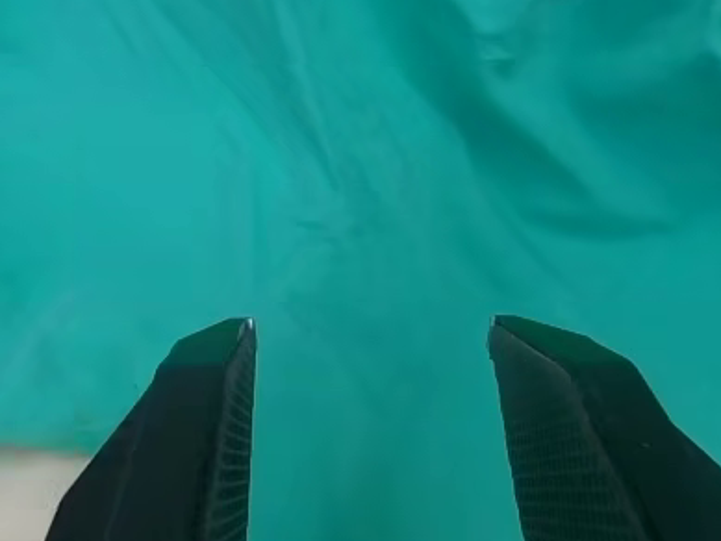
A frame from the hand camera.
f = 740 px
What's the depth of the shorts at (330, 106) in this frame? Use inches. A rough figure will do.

~9 inches

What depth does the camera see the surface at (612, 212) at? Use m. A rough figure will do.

~0.22 meters

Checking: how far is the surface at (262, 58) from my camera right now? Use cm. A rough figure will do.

~24 centimeters

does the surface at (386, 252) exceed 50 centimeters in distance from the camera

no

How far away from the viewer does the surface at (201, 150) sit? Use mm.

~226 millimeters

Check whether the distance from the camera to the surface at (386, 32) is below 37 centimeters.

yes

